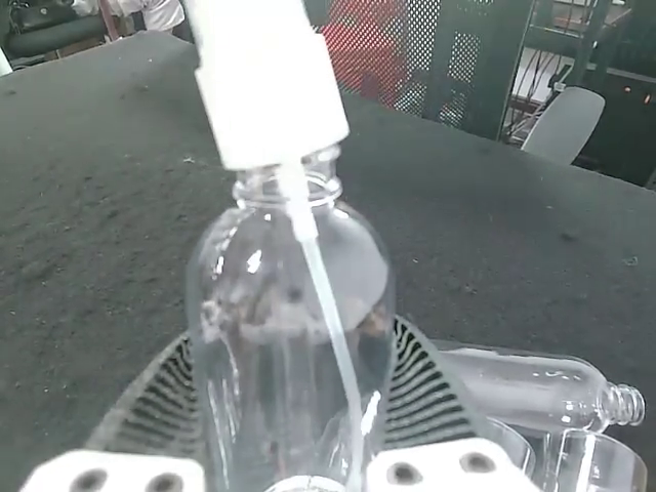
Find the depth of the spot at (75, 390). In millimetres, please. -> Around 271 mm.
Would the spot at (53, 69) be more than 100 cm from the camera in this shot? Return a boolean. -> False
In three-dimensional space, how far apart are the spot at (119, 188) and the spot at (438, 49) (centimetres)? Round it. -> Around 41 cm.
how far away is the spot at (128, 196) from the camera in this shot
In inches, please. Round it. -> Around 16 in.
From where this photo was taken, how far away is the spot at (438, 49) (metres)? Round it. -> Around 0.57 m.
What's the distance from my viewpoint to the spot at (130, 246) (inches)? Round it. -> Around 14 in.
